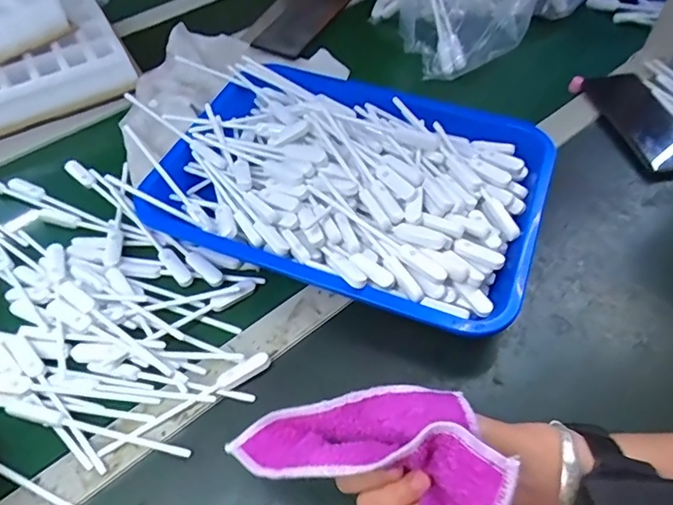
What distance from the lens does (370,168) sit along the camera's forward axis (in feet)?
1.57

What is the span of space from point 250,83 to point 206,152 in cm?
11.0

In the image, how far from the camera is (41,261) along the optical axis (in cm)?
49.6

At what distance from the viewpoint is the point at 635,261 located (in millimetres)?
528

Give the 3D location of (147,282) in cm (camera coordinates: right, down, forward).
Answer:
(-17.7, 2.8, 48.7)

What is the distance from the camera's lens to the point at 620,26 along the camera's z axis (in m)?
0.80

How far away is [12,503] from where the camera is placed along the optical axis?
14.85 inches

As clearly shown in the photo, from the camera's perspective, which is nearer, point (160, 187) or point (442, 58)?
point (160, 187)

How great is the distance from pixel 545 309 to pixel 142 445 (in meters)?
0.36

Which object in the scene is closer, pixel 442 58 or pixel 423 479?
pixel 423 479

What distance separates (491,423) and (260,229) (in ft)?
0.83

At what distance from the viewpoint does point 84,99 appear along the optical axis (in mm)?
613

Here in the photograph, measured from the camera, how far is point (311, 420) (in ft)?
1.13

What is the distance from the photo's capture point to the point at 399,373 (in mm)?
438

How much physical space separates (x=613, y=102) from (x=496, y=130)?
0.20 meters

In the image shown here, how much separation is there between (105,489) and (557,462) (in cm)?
31.6

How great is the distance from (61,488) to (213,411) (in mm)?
118

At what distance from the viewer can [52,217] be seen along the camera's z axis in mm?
533

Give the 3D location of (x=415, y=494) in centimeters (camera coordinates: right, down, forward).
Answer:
(4.8, 14.7, 31.5)

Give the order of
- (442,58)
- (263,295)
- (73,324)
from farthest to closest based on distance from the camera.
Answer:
(442,58) → (263,295) → (73,324)

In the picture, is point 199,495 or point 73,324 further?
point 73,324

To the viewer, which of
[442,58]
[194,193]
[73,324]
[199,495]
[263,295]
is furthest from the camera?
[442,58]

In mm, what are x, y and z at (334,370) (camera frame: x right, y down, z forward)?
(-2, 99, 436)
